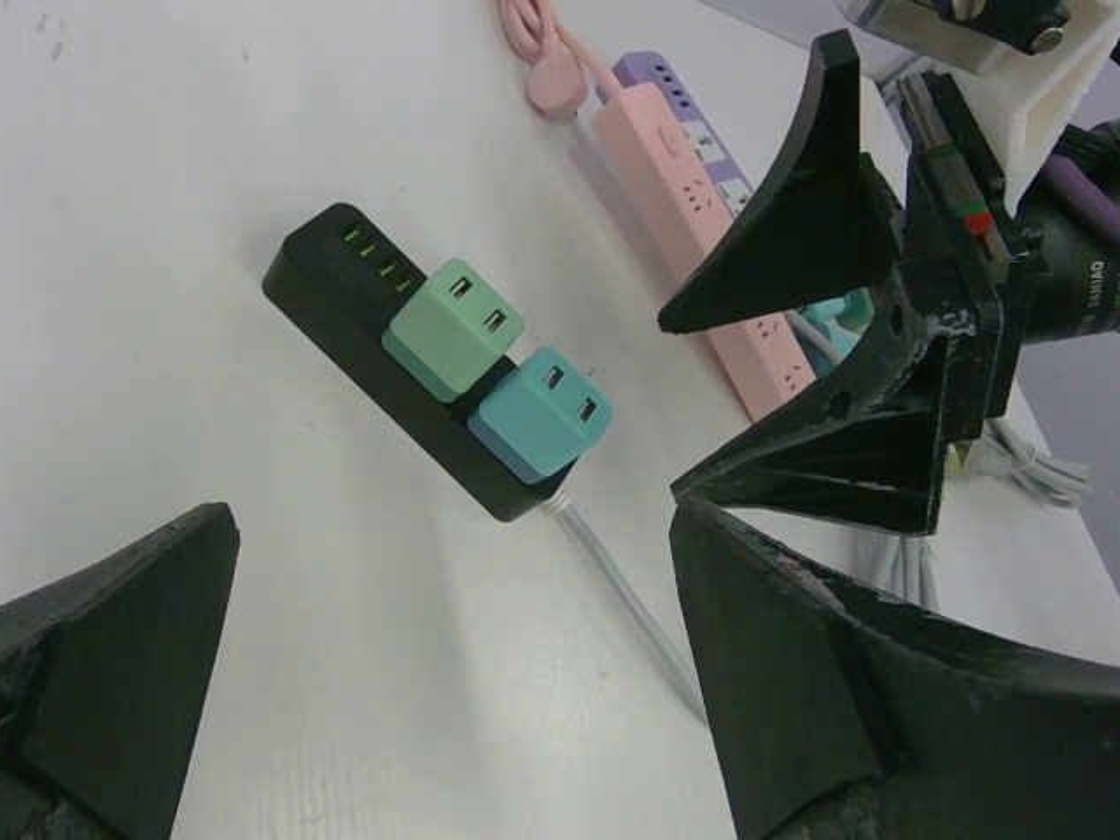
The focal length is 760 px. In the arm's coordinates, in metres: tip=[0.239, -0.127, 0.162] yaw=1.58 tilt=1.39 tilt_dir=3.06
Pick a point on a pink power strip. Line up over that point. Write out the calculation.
Pink power strip: pixel (676, 196)
Going straight down, the gripper lands at: (258, 654)
Offset right in the picture: about 0.193 m
Offset up in the picture: about 0.259 m
Picture right, in the arm's axes = (cos(yaw), sin(yaw)) = (cos(1.58), sin(1.58)) = (-0.009, 1.000)
Picture up, in the arm's axes = (-sin(yaw), cos(yaw)) = (-1.000, -0.009)
Move = offset right * picture right + offset up * picture up = 0.193 * (-0.009, 1.000) + 0.259 * (-1.000, -0.009) = (-0.261, 0.191) m
Goal = tip + move = (0.239, -0.127) + (-0.261, 0.191) = (-0.022, 0.064) m
Distance to move = sqrt((-0.261)^2 + 0.191^2) = 0.323 m
Lined up already (within 0.02 m)? 0.323 >= 0.02, so no
